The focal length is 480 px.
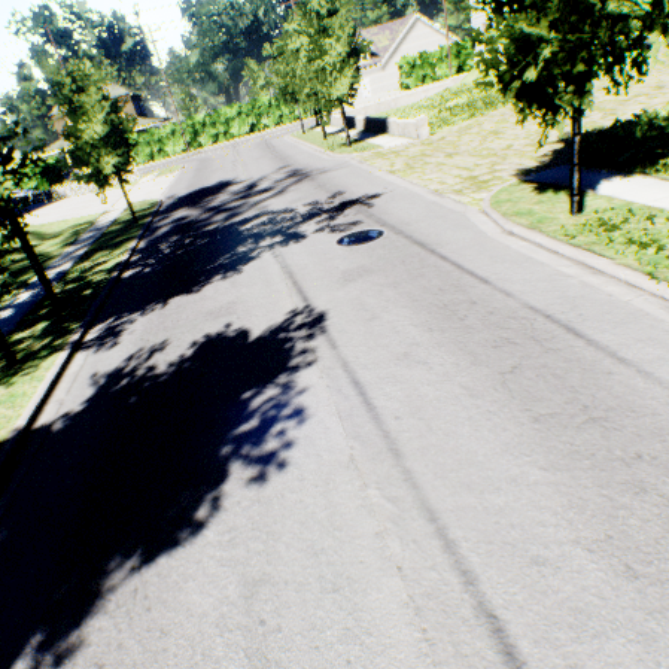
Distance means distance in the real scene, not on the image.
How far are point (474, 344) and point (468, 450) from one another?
1.93 meters

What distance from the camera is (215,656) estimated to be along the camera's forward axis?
3.47 metres

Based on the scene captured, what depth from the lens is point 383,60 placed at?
60.0 metres

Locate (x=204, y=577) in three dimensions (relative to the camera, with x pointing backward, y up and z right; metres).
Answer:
(-4.04, -2.06, -1.12)

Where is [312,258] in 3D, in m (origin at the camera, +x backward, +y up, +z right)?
(-10.66, 1.73, -0.54)

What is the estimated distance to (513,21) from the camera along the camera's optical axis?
7.33 metres

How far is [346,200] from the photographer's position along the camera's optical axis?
1470 centimetres

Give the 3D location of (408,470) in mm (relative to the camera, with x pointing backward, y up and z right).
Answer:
(-4704, -1283, 687)

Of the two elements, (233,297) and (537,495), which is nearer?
(537,495)

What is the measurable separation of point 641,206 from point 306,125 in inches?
1588

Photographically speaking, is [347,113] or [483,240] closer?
[483,240]

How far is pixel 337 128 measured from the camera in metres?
34.0

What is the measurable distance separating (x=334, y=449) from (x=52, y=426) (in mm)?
4393

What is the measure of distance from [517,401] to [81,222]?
81.5ft

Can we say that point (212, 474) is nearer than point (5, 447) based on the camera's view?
Yes

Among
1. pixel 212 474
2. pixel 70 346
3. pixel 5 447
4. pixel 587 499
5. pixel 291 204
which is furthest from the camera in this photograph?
pixel 291 204

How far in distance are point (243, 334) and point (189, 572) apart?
442 cm

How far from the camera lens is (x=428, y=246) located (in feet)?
32.1

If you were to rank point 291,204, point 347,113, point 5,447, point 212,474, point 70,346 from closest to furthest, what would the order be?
point 212,474 < point 5,447 < point 70,346 < point 291,204 < point 347,113

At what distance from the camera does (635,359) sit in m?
5.54

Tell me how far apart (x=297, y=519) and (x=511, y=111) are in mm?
20843

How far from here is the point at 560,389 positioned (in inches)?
210

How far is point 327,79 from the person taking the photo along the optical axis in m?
21.3
